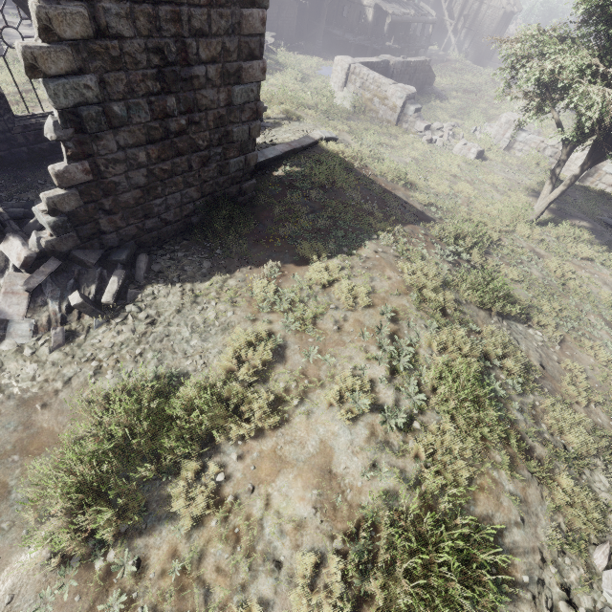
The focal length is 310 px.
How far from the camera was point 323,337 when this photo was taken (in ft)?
19.7

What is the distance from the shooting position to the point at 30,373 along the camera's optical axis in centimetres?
516

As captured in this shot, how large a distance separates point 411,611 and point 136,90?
8.45m

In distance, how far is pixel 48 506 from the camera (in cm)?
404

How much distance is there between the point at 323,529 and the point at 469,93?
3840 centimetres

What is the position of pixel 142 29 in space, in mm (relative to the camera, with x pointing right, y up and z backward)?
(-2609, 4403, -4867)

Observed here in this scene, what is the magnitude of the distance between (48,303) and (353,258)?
6454 mm

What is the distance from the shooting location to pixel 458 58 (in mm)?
38031

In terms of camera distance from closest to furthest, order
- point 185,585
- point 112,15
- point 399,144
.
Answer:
point 185,585, point 112,15, point 399,144

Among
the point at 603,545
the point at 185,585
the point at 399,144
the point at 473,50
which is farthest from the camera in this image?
the point at 473,50

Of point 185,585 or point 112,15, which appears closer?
point 185,585

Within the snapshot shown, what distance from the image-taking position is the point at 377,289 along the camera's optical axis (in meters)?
6.71

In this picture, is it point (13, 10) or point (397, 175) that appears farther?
point (13, 10)

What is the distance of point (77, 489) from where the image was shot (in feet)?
12.9

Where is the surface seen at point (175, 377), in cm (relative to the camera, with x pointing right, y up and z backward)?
(-237, -129, -555)

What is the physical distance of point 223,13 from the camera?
564 cm

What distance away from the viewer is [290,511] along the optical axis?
4059 mm

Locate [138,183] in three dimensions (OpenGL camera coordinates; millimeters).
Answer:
(-3537, 2590, -6449)

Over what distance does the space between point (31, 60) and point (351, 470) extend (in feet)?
23.4

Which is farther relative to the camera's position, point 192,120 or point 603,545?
point 192,120

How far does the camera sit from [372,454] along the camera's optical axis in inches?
177

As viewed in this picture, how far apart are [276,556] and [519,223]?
1377 centimetres

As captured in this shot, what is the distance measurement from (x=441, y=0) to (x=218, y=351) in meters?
62.9
